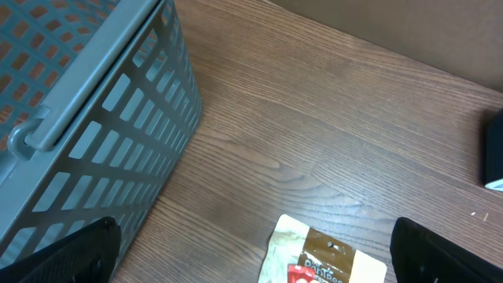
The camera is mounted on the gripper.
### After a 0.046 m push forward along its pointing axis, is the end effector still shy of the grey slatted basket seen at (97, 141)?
yes

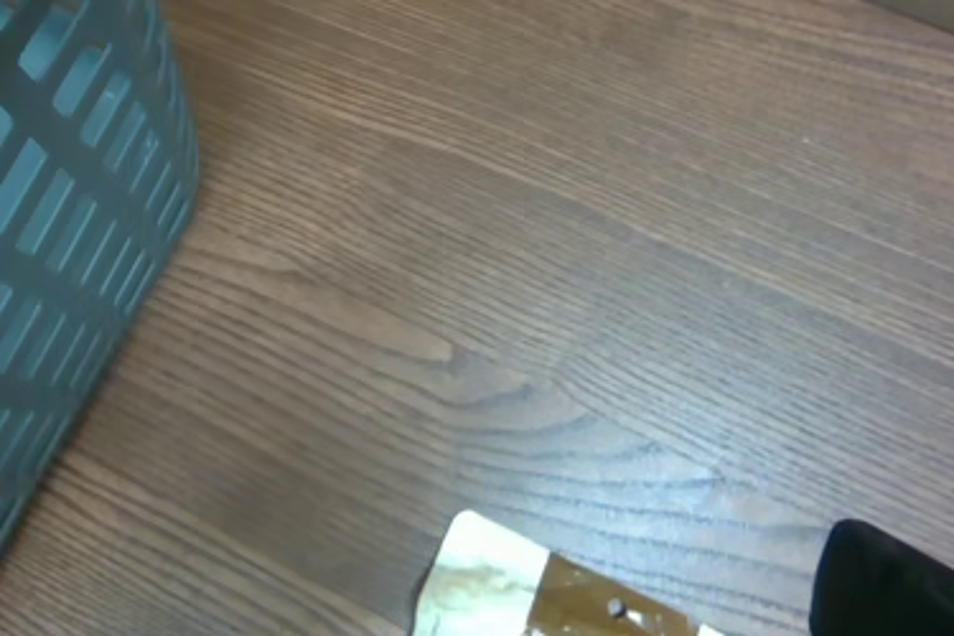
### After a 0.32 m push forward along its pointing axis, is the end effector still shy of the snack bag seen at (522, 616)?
no

